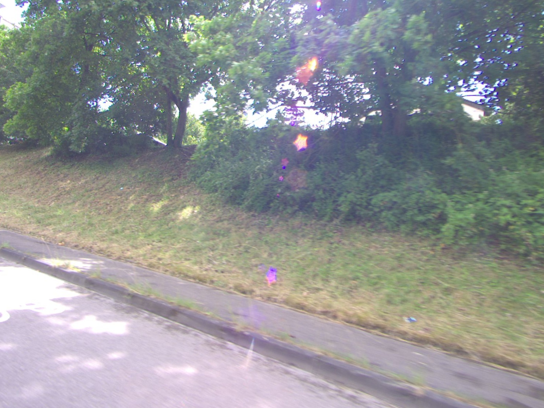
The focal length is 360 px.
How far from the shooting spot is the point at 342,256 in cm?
712

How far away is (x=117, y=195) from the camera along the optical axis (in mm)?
13081

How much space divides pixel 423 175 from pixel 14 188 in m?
16.5

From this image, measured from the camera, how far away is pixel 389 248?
7.22 meters

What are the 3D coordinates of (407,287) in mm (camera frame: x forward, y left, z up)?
(5954, -2250, -1338)

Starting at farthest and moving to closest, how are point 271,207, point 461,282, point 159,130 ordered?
1. point 159,130
2. point 271,207
3. point 461,282

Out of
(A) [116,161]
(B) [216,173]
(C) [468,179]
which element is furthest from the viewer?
(A) [116,161]

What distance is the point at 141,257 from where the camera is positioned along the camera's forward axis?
7703 millimetres

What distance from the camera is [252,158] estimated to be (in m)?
12.9

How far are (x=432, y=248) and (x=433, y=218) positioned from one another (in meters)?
0.57

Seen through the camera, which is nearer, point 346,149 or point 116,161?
point 346,149

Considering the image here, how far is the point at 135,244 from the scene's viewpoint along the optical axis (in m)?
8.69

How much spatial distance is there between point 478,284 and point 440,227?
5.64 ft

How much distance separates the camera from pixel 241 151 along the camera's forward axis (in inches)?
516

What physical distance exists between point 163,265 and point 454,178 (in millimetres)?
6677

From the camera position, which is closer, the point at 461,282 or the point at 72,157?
the point at 461,282

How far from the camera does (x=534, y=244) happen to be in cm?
612

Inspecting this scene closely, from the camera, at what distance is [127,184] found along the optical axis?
45.8ft

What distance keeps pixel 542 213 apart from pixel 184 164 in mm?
12629

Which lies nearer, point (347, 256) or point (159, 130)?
point (347, 256)

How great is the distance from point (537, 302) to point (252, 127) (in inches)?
236

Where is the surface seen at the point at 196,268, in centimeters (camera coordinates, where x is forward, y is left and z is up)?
(701, 148, -122)

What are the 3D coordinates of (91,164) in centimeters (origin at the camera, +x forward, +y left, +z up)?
(1794, 896, 190)
